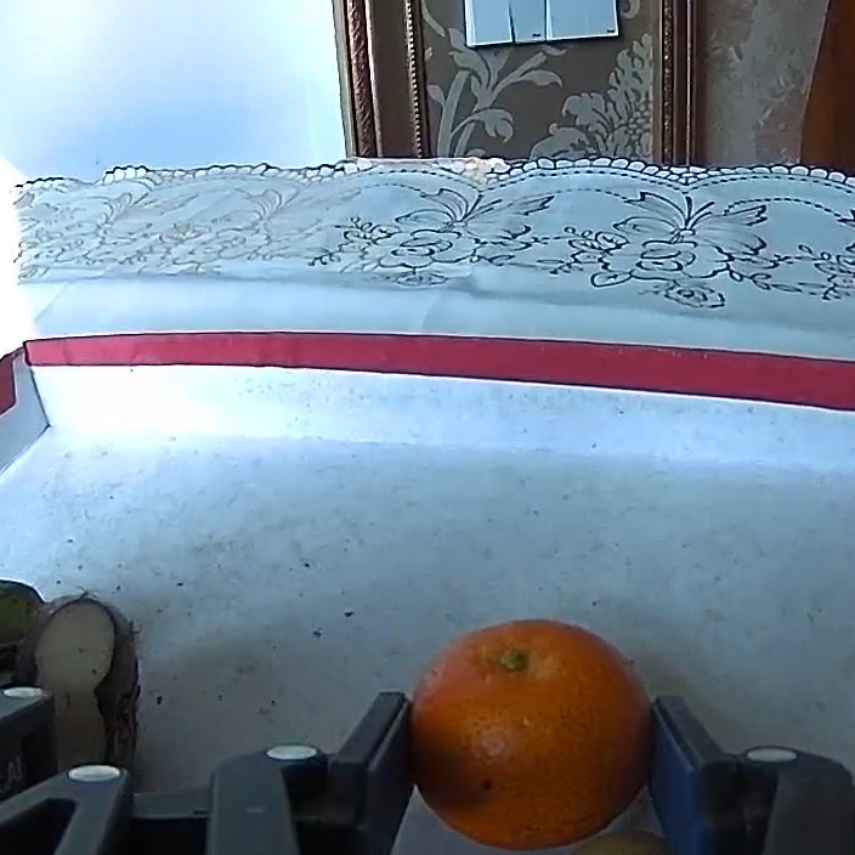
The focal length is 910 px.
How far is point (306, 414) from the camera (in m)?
0.27
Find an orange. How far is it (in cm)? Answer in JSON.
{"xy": [532, 719], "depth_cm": 12.4}
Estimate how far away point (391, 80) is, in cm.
77.8
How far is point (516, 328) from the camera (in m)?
0.35
